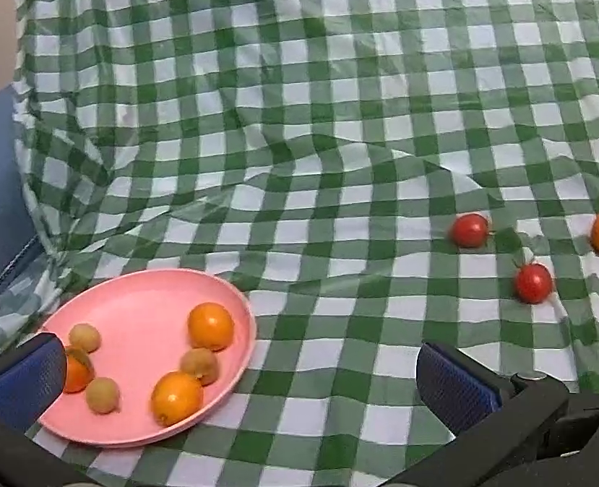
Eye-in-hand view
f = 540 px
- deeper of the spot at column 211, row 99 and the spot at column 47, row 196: The spot at column 211, row 99
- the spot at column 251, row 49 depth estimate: 26.5 inches
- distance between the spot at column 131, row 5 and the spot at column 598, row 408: 29.7 inches
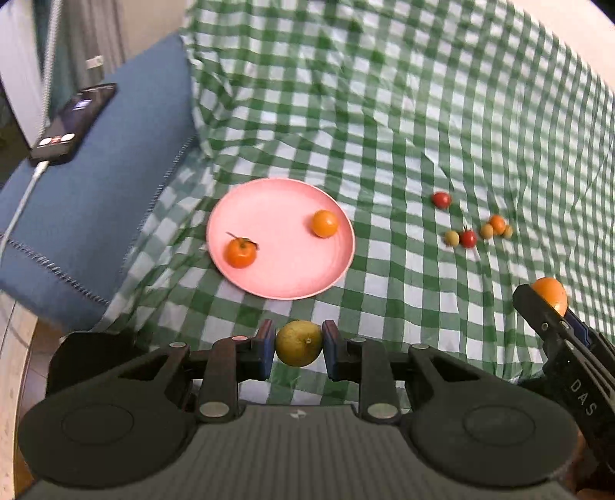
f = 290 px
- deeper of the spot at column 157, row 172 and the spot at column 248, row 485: The spot at column 157, row 172
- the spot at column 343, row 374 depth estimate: 3.7 inches
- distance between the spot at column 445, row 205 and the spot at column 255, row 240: 13.7 inches
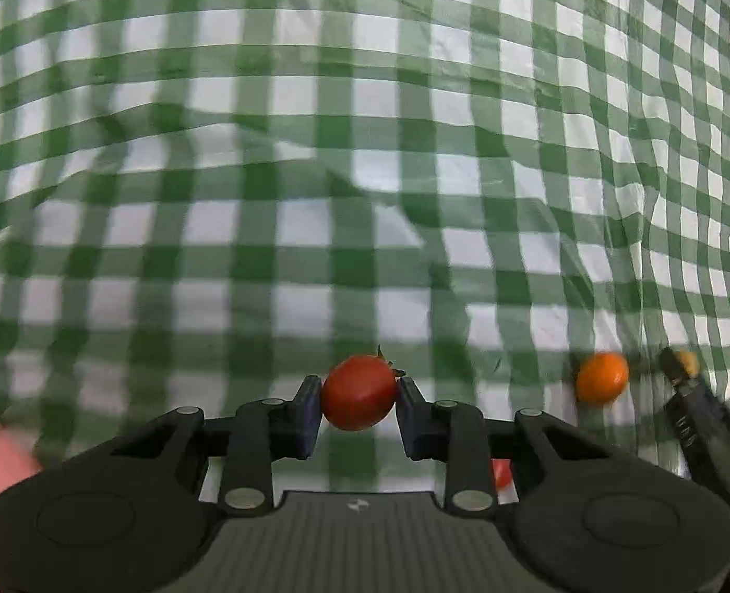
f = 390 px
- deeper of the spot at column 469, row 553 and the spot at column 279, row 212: The spot at column 279, row 212
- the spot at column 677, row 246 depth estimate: 11.6 inches
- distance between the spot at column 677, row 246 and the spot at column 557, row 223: 6.6 inches
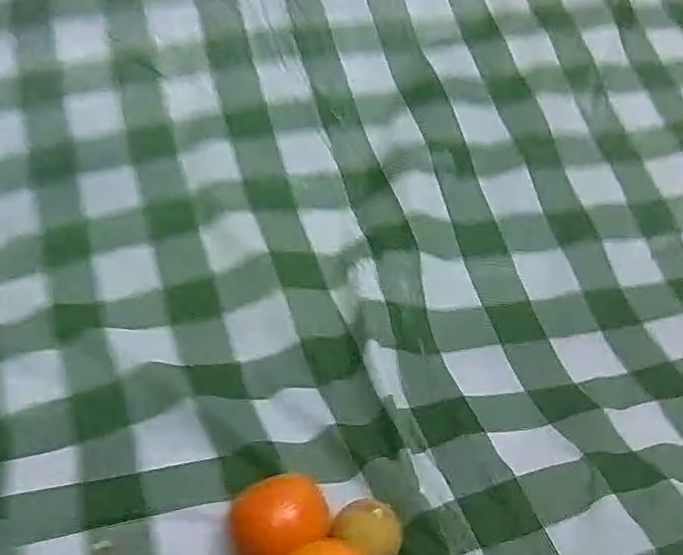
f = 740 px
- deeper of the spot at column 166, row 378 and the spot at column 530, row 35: The spot at column 530, row 35
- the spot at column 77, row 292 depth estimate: 15.1 inches
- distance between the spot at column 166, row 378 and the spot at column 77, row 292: 3.2 inches
